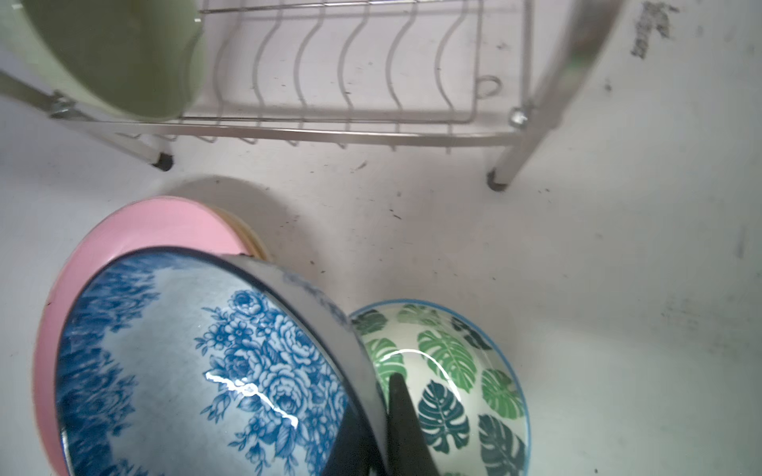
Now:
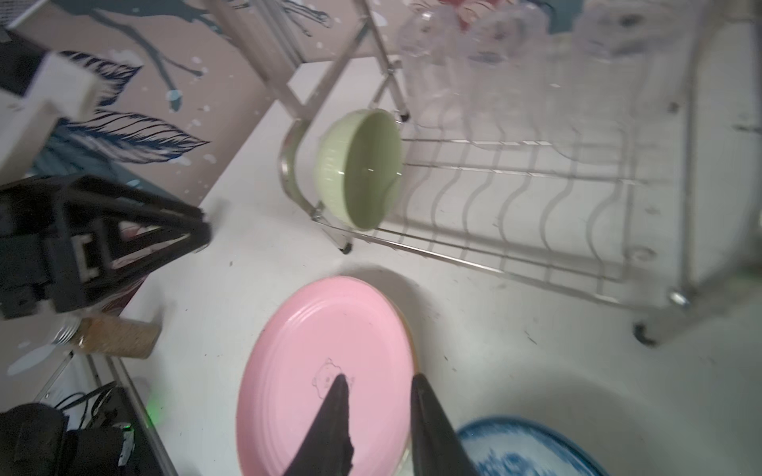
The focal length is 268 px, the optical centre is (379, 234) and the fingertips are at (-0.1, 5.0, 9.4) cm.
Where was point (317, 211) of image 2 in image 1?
[61, 102]
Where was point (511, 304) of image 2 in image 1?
[374, 183]
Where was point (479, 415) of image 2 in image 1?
[355, 309]
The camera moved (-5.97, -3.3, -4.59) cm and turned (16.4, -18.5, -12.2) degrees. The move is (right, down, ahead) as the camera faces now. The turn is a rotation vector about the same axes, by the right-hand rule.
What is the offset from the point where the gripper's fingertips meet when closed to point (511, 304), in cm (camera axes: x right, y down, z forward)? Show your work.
In image 1: (374, 183)
Lens distortion: small
Without the rotation = (374, 183) rotated by (-16.4, 18.5, 12.2) degrees = (466, 270)
Parallax in x = 466 − 511 = -45 px
Pixels from centre = 466 − 379 = 87 px
Depth = (focal length × move right − pixels from centre × move ahead) / parallax = (268 × (-5.97) − 87 × (-4.59)) / (-45) = (-1599.96 − (-399.33)) / (-45) = -1200.63 / (-45) = 26.7 cm
Right of the camera ≈ 13.2 cm
Down from the camera ≈ 6.6 cm
From the fingertips = (right, down, depth) − fingertips = (13.2, 6.6, 26.7) − (-0.1, 5.0, 9.4) = (13.3, 1.6, 17.3) cm
Is that point where the fingertips would close? no
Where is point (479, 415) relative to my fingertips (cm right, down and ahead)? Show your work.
In image 1: (355, 309)
Lens distortion: small
Without the rotation = (355, 309) rotated by (-16.4, 18.5, 12.2) degrees = (418, 405)
Parallax in x = 418 − 479 = -61 px
Pixels from centre = 418 − 379 = 39 px
Depth = (focal length × move right − pixels from centre × move ahead) / parallax = (268 × (-5.97) − 39 × (-4.59)) / (-61) = (-1599.96 − (-179.01)) / (-61) = -1420.95 / (-61) = 23.3 cm
Right of the camera ≈ 8.7 cm
Down from the camera ≈ 14.8 cm
From the fingertips = (right, down, depth) − fingertips = (8.7, 14.8, 23.3) − (-0.1, 5.0, 9.4) = (8.8, 9.8, 13.9) cm
Is that point where the fingertips would close? no
